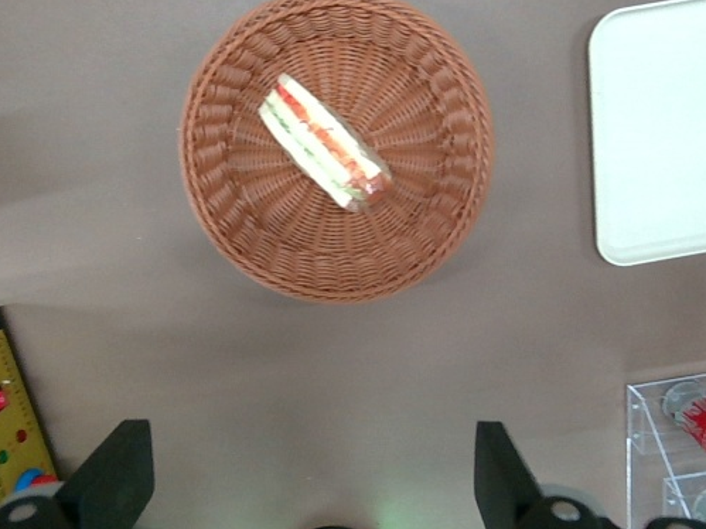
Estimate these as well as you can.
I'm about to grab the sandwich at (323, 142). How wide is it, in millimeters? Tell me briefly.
The estimated width of the sandwich at (323, 142) is 54 mm.
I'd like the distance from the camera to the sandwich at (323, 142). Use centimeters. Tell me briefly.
From the viewpoint of this photo, the sandwich at (323, 142) is 47.0 cm away.
